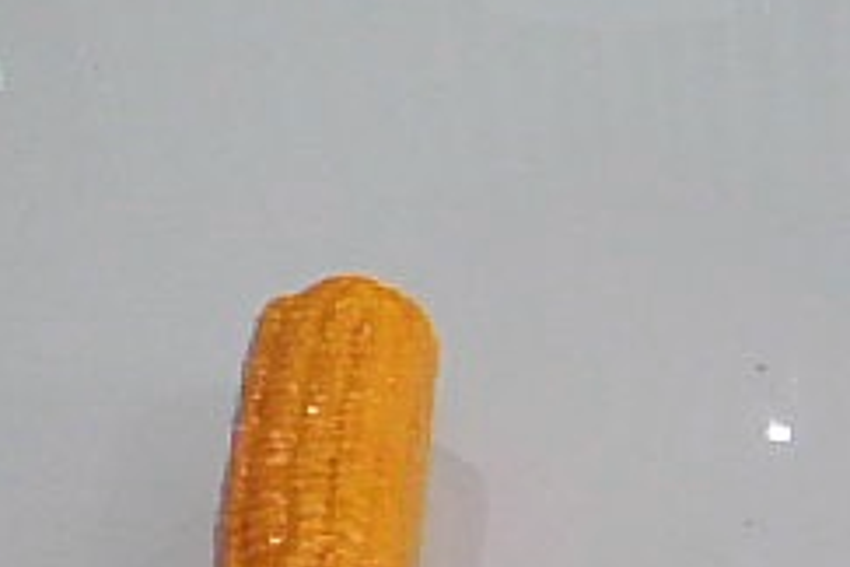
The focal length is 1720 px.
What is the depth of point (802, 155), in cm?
56.0
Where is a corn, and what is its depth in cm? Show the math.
Position in the image: (323, 495)
Opposite edges: (226, 495), (420, 521)
Size in the image = sqrt((420 - 226)^2 + (521 - 495)^2) = 196 px
Real size ≈ 4.2 cm
Depth = focal length * real size / size in the image = 1720 * 4.2 / 196 = 36.9 cm
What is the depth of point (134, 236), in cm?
54.9
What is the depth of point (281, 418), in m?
0.38
